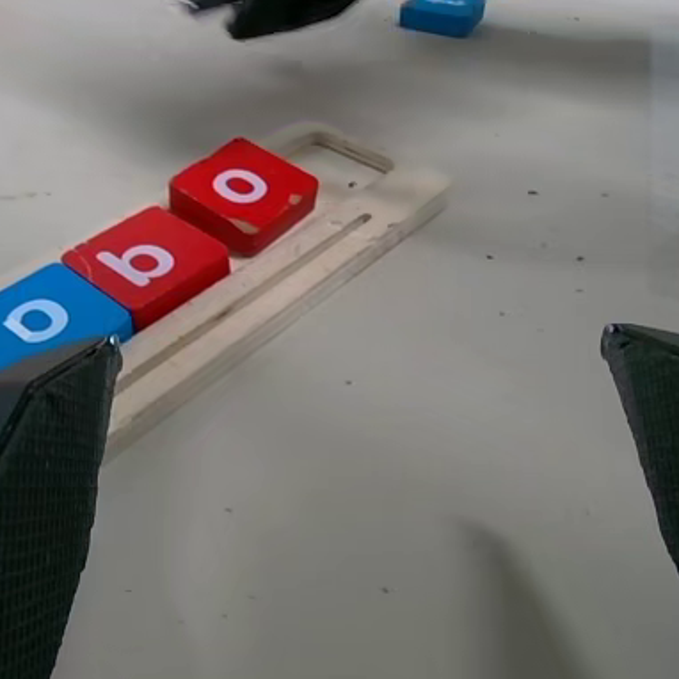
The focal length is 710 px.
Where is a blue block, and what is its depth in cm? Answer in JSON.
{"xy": [443, 11], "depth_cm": 30.9}
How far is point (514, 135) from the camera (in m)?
0.24
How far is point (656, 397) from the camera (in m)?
0.09
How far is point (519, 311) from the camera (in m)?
0.18
